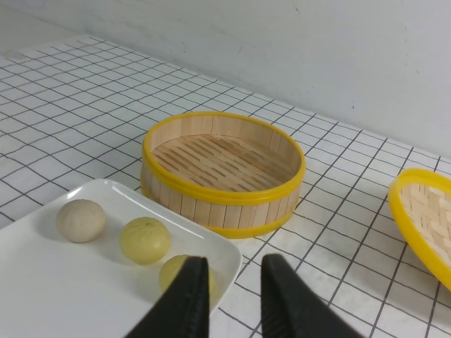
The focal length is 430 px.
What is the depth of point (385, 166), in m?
0.707
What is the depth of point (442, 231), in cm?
52.6
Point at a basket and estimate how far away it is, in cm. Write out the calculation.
Position in the image: (223, 168)
Opposite edges: (142, 154), (298, 192)
Apparent size = √((298 − 142)² + (192 − 154)²) = 161 px
Real size ≈ 20.4 cm
Depth = focal length × real size / apparent size = 430 × 20.4 / 161 = 54.5 cm
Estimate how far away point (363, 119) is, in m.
0.812
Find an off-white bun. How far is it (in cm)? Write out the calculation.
Position in the image: (81, 215)
Opposite edges: (81, 199), (81, 242)
Apparent size = 242 − 199 = 43 px
Real size ≈ 4.8 cm
Depth = focal length × real size / apparent size = 430 × 4.8 / 43 = 48.0 cm
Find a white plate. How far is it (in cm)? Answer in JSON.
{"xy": [29, 284], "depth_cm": 43.1}
